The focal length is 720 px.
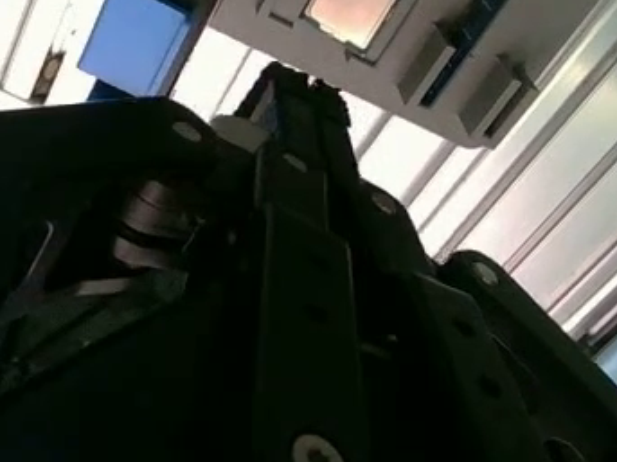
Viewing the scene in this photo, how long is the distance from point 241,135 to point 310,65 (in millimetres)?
220

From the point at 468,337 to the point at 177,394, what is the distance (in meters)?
0.04

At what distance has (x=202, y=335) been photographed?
0.08m

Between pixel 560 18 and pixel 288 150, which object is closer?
pixel 288 150

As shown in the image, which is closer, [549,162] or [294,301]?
[294,301]

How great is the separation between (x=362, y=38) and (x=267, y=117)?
190mm

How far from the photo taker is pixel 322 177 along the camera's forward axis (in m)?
0.12

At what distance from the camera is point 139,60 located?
0.562 ft

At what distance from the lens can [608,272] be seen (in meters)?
0.44

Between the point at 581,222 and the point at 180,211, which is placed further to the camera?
the point at 581,222

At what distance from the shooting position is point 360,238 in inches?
4.64

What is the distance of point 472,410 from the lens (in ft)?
0.27

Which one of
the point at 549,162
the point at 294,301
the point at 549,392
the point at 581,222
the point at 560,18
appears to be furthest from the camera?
the point at 581,222

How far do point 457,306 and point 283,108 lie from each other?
0.192 ft

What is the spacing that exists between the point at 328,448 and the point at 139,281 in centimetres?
4.5

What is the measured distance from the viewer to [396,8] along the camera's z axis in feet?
1.03

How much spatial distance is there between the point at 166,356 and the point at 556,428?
60 millimetres

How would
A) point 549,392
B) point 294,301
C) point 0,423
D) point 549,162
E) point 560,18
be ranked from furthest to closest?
point 549,162
point 560,18
point 549,392
point 294,301
point 0,423

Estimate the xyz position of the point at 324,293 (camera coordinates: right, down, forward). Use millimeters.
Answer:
(2, 8, 89)

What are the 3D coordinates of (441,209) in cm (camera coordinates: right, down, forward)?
(7.3, -1.3, 40.5)

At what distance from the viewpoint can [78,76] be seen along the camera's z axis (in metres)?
0.34

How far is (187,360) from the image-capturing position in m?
0.08

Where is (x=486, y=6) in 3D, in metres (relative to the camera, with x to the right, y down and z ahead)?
(0.077, -0.097, 0.307)
